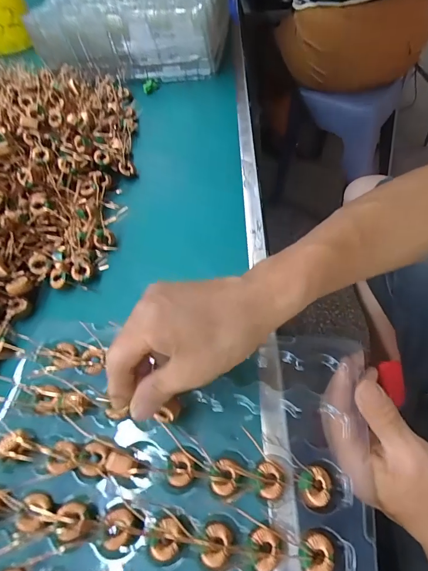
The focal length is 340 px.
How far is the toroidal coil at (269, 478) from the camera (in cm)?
22.7
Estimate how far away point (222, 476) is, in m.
0.227
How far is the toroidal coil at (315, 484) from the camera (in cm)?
22.1
